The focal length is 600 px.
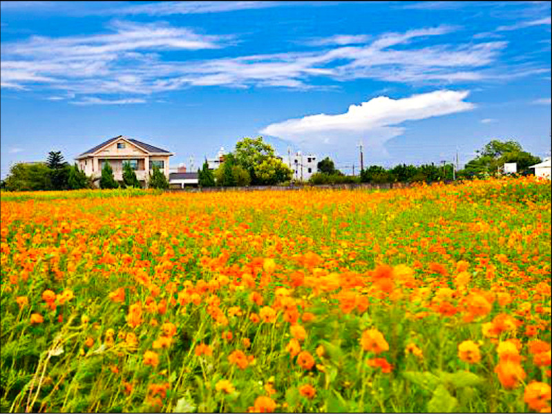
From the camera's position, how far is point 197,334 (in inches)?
91.0

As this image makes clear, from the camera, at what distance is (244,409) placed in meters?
2.04

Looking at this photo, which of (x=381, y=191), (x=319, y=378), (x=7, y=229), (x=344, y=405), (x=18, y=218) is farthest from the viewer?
(x=381, y=191)

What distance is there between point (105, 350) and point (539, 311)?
1.96 metres

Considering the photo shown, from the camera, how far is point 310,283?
2293 millimetres

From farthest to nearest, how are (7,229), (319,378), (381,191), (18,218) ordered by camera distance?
(381,191) → (18,218) → (7,229) → (319,378)

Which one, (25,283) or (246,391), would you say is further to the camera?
(25,283)

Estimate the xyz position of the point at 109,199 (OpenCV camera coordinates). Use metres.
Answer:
(-1.94, -0.09, 6.99)

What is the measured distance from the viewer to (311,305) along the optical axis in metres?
2.47

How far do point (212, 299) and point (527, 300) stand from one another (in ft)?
5.93

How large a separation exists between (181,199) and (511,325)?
6304mm

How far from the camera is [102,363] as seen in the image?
8.20 ft

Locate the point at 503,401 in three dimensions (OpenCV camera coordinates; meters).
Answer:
(0.80, 0.69, 2.12)

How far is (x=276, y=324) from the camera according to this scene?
8.54 ft

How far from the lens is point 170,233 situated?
5.50 metres

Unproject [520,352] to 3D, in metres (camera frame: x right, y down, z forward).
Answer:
(1.06, 0.63, 2.60)

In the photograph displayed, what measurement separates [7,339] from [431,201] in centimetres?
727

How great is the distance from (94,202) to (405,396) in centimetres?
494

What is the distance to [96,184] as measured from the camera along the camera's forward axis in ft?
12.9

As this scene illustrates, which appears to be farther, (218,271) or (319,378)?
(218,271)

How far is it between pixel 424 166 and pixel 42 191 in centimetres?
1006

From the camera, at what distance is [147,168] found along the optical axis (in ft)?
12.6
